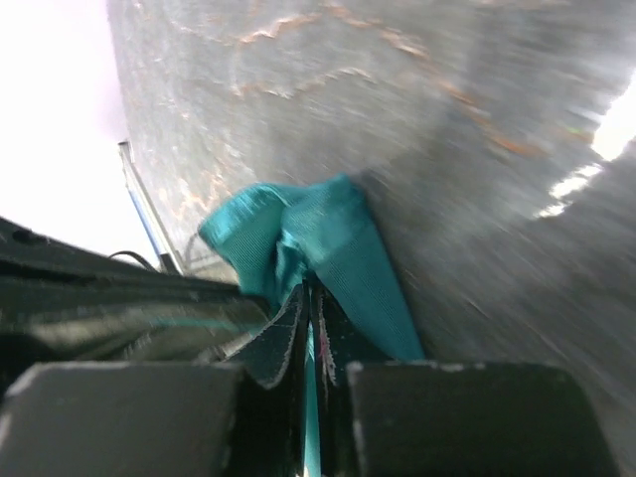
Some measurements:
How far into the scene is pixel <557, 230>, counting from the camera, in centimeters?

The depth is 7.5 cm.

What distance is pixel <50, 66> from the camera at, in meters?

Roughly 0.450 m from the viewpoint.

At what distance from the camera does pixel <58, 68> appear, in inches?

Estimated at 17.9 in.

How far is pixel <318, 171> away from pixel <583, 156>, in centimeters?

Best guess: 8.8 cm.

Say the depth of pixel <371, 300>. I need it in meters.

It's about 0.113 m away.

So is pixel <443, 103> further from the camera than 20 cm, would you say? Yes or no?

No.

